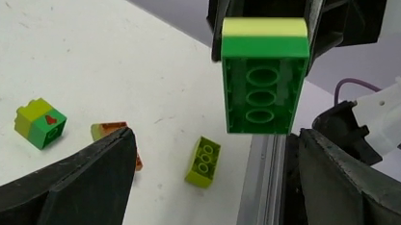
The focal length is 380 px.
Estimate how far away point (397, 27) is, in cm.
33.8
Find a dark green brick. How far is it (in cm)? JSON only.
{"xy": [263, 82], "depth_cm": 15.2}
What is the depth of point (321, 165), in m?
0.109
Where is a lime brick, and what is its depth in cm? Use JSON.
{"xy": [205, 160], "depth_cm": 49.5}
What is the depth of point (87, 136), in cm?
45.1
